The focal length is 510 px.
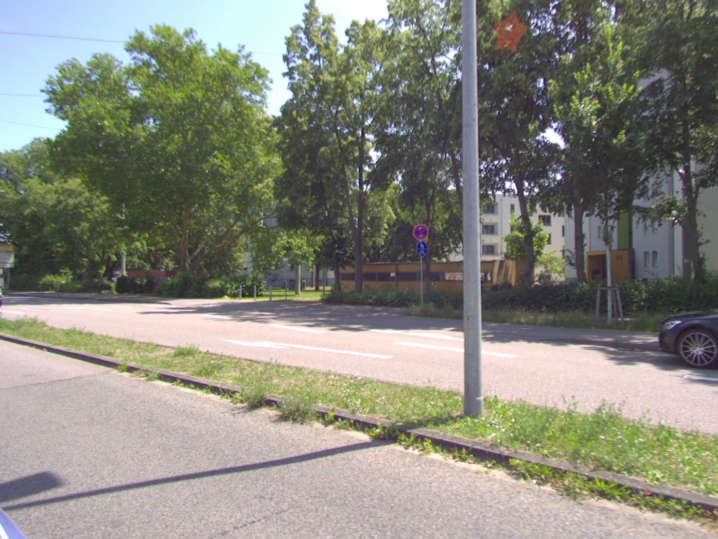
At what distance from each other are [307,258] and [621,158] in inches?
1129

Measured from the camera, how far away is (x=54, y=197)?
54241 mm

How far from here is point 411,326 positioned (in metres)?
16.5

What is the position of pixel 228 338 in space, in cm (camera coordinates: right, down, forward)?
(-325, 168, 1325)

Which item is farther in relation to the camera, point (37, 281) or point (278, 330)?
point (37, 281)

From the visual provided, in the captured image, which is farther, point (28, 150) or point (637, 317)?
point (28, 150)

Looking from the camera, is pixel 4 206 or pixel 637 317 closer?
pixel 637 317

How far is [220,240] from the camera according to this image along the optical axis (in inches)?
2113

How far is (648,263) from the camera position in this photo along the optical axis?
133ft

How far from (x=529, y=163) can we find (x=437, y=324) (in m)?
9.49

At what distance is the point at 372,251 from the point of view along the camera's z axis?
30.0 metres

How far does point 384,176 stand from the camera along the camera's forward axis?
2463 centimetres

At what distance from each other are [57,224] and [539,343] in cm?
4990

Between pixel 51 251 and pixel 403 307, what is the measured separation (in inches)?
2013

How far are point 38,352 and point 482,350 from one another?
29.3ft

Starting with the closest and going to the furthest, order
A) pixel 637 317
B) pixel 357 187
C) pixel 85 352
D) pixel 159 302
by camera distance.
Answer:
pixel 85 352
pixel 637 317
pixel 357 187
pixel 159 302

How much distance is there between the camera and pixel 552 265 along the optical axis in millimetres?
56186

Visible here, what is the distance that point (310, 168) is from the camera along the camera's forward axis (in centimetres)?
2648

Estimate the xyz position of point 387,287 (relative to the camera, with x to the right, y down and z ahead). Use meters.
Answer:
(1.74, 1.02, 30.14)

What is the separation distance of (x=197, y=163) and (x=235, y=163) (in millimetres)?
2785

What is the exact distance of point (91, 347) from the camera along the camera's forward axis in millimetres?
10754

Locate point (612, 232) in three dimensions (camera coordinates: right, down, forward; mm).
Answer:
(23128, -3277, 45109)

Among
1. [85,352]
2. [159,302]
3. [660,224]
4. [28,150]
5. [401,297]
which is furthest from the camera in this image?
[28,150]
